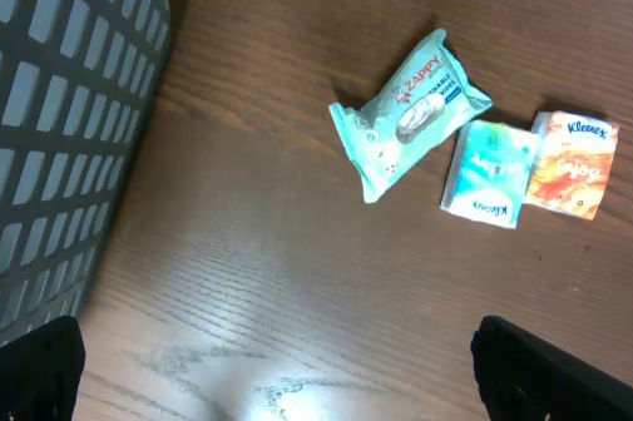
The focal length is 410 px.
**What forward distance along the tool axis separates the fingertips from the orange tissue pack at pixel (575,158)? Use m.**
0.209

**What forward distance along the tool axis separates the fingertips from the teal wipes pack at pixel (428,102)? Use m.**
0.226

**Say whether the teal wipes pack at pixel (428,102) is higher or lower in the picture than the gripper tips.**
higher

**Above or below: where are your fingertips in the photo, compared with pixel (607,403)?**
above

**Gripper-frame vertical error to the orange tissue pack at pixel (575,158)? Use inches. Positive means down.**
+1.3

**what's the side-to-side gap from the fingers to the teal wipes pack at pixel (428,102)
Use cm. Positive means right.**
+11.2

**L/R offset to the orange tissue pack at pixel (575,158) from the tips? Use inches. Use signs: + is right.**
+8.7

